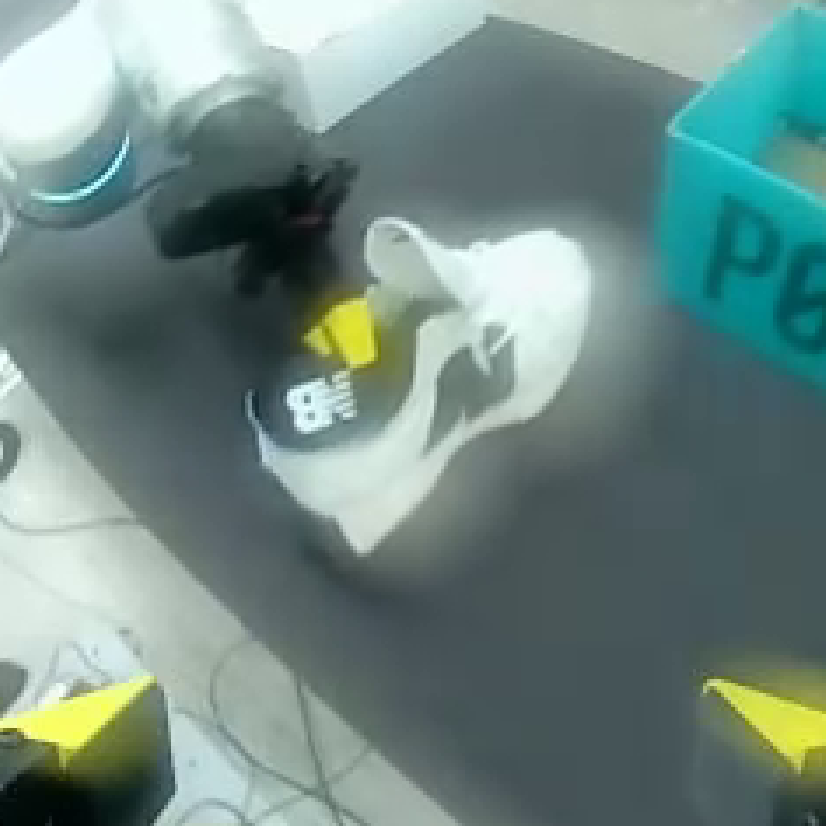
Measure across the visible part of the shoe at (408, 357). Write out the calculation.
Actual size ≈ 14.2 cm
Endpoints: (333, 305), (505, 425)
Size in the image = sqrt((505 - 333)^2 + (425 - 305)^2) = 210 px
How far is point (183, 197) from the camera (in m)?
0.419
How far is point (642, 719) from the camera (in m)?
0.406
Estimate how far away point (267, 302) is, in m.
0.616
